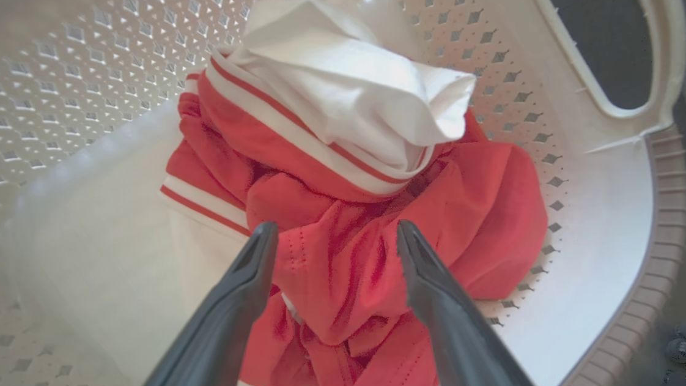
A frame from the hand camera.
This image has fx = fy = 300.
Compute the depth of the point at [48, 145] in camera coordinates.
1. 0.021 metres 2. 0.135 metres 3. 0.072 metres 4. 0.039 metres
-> 2. 0.135 metres
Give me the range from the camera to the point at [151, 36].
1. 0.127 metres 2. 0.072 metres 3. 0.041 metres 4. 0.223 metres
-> 1. 0.127 metres
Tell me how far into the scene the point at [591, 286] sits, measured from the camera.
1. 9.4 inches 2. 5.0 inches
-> 2. 5.0 inches
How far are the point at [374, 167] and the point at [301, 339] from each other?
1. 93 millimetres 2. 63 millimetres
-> 1. 93 millimetres
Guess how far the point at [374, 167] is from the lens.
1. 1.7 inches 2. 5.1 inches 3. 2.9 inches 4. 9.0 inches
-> 2. 5.1 inches
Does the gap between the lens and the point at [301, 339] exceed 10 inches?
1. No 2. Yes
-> 1. No
